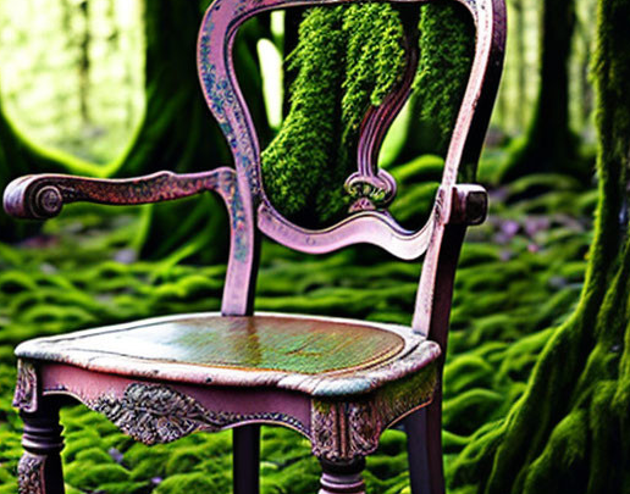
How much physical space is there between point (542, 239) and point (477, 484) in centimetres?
251

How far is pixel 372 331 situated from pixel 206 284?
8.69ft

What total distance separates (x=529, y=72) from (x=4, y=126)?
8.74m

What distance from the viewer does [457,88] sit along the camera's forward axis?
81.9 inches

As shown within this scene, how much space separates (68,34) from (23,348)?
11.1 m

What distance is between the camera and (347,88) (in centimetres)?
230

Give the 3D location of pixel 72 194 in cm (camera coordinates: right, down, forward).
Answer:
(-52, -11, 199)

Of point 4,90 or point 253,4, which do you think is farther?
point 4,90

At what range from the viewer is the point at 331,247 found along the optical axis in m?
2.22

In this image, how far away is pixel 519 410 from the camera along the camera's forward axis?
2655 millimetres

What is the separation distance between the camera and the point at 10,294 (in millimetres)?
4837

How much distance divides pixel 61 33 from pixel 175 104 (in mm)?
7648

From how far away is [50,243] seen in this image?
19.3ft

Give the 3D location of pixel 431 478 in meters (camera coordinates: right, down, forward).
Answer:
(0.25, 0.51, 2.04)

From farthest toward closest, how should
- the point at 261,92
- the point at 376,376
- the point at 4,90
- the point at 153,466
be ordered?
the point at 4,90
the point at 261,92
the point at 153,466
the point at 376,376

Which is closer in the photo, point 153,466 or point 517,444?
point 517,444

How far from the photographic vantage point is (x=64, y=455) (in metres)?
3.14

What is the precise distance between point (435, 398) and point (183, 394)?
0.60m

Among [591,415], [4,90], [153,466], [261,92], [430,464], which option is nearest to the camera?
[430,464]

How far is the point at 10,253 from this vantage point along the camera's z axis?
5.42 meters

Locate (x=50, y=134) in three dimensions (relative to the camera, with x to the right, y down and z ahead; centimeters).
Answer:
(-371, -158, 1307)

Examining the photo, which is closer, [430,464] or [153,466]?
[430,464]

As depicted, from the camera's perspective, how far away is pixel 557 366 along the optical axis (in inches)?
103
